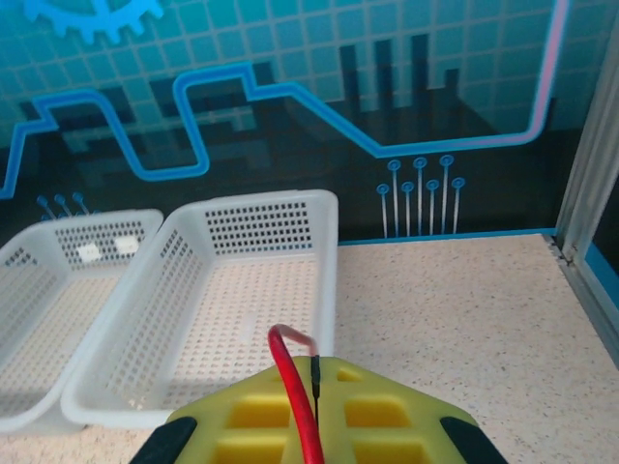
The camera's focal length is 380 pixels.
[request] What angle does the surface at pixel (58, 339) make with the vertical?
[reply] 90 degrees
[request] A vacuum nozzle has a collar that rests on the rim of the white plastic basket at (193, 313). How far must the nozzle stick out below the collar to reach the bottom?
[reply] 9.9 centimetres
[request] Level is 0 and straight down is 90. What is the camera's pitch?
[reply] 37 degrees
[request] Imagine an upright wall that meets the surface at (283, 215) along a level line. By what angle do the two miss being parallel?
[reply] 13 degrees
